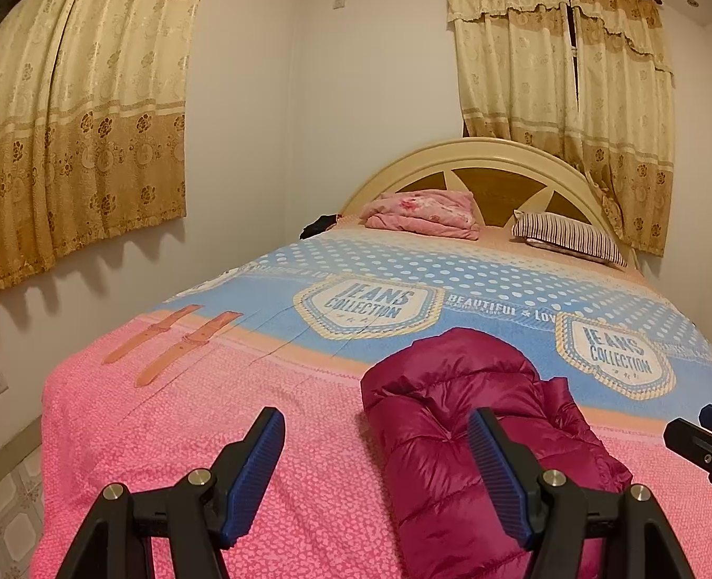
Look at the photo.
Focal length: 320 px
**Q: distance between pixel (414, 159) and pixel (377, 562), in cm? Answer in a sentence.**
distance from pixel (414, 159) to pixel (377, 562) is roughly 197.6 cm

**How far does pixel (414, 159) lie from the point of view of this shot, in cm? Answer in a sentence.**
Pixel (414, 159) has a depth from the camera of 185.5 cm.

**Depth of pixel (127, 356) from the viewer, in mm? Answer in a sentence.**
Pixel (127, 356) sits 475 mm from the camera.

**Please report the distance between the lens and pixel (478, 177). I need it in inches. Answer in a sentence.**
The depth of pixel (478, 177) is 68.1 in.

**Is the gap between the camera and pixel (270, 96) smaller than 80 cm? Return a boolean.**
False

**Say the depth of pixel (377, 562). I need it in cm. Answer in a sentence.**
From the lens, pixel (377, 562) is about 19.4 cm away.

